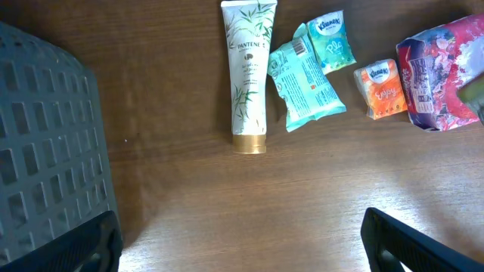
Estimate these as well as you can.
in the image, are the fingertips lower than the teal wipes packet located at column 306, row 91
Yes.
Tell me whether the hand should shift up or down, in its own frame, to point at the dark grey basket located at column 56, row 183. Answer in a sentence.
Go down.
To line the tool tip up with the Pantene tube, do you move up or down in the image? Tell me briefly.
Up, in the image.
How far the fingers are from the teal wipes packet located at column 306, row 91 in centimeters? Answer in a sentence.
I'd put it at 27 cm.
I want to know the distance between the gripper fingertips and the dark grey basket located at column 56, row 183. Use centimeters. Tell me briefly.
24 cm in a straight line.
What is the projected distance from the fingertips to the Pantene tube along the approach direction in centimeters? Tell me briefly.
Close to 30 cm.
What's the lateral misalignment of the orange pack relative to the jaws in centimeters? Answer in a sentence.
My estimate is 19 cm right.
